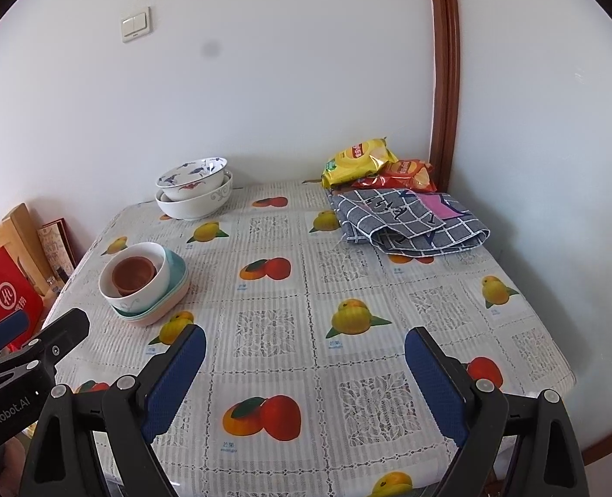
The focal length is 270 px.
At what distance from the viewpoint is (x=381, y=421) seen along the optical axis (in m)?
0.225

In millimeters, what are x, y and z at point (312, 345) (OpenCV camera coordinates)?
(8, 117, 309)

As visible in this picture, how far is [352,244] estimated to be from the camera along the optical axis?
0.468 metres

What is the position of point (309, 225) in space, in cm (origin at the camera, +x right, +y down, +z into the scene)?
(0.6, -4.6, 52.9)

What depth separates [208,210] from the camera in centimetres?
55.9

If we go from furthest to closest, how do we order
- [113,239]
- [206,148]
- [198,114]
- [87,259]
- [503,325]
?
[206,148]
[198,114]
[113,239]
[87,259]
[503,325]

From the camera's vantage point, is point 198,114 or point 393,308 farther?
point 198,114

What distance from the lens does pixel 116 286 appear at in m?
0.312

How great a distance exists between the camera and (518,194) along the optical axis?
1.441 feet

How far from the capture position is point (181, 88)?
0.549m

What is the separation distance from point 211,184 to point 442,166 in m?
0.640

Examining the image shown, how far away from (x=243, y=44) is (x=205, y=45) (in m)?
0.099

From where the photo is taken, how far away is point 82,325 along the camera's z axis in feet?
0.363

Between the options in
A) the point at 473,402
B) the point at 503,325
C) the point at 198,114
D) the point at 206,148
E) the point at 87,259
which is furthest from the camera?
the point at 206,148

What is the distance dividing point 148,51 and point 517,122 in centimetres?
90.1

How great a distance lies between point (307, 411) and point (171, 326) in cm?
22.6

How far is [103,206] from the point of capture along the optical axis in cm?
67.9

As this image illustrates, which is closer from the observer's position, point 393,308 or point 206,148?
point 393,308

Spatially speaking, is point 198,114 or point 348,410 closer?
point 348,410

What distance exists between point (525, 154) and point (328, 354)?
0.551m

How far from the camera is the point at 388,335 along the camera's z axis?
1.027ft

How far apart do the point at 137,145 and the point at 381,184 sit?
668 millimetres

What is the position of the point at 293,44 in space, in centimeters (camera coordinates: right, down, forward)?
(-3.0, -51.1, 52.5)
